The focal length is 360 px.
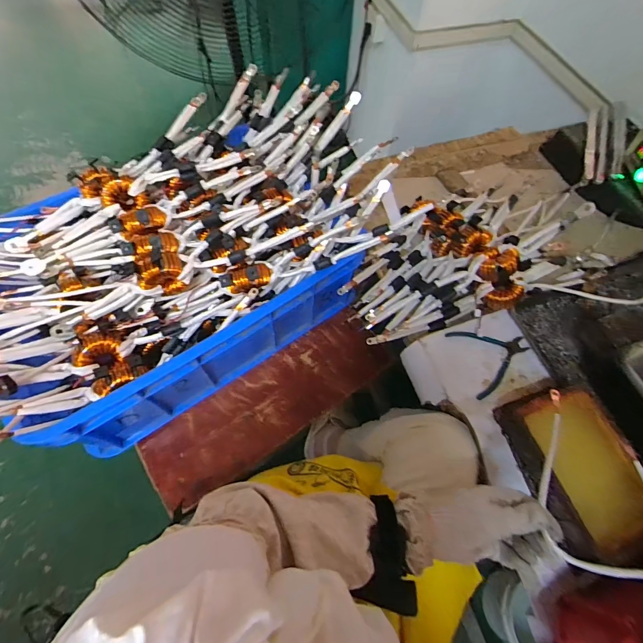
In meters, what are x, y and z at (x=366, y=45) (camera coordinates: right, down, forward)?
(0.190, -1.141, 1.443)

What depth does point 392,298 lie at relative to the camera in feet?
2.31

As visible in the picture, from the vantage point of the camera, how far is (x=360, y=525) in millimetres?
359

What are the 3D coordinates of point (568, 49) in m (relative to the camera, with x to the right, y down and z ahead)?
(0.777, -0.855, 1.076)

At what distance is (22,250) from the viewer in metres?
0.64

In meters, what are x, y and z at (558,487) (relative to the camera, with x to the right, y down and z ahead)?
(0.335, 0.234, 0.495)

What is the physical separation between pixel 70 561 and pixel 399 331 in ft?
4.44

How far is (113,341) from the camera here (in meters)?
0.57

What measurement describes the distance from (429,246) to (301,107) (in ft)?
1.25

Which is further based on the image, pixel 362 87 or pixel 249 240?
pixel 362 87

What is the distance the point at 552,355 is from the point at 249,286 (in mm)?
567

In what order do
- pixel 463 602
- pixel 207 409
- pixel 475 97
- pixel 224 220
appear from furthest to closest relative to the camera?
pixel 475 97
pixel 207 409
pixel 224 220
pixel 463 602

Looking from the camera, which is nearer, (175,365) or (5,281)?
(175,365)

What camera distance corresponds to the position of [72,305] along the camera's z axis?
23.37 inches

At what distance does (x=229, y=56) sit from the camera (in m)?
1.25

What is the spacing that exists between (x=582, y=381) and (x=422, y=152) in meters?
0.66

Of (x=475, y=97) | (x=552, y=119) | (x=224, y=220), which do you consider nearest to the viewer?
(x=224, y=220)

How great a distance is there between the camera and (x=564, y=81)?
3.611 feet

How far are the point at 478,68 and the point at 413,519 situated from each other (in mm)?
1735

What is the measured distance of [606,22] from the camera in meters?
0.96

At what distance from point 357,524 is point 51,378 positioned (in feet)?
1.58

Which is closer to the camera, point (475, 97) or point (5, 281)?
point (5, 281)

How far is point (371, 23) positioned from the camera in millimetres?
1365
